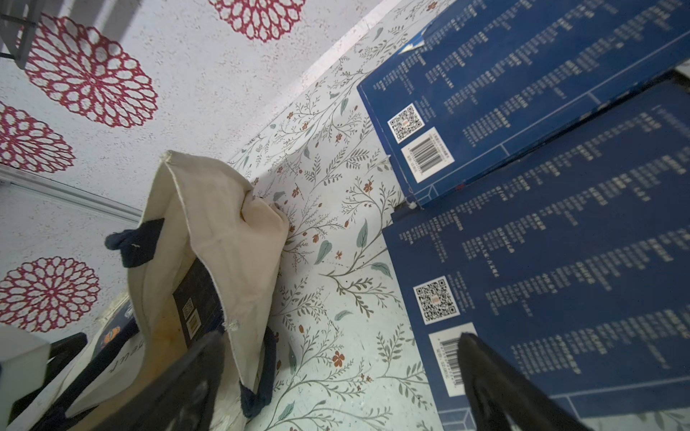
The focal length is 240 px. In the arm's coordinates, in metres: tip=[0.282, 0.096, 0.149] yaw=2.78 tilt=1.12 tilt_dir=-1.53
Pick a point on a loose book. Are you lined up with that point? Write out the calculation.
Loose book: pixel (559, 279)
Spot straight below the gripper: (430, 352)
Error right in the picture ≈ 0.077 m
Error up in the picture ≈ 0.033 m
Picture right, in the arm's axes = (cos(yaw), sin(yaw)) = (cos(2.78), sin(2.78)) = (-0.935, 0.354)
Picture up, in the arm's axes = (-sin(yaw), cos(yaw)) = (-0.354, -0.935)
Move = error right × picture right + error up × picture up = 0.077 × (-0.935, 0.354) + 0.033 × (-0.354, -0.935) = (-0.084, -0.004) m
Goal = tip + move = (0.282, 0.096) + (-0.084, -0.004) = (0.198, 0.092) m
Length of the move = √((-0.084)² + (-0.004)²) = 0.084 m
Lined up (within 0.02 m)? 0.084 ≥ 0.02, so no
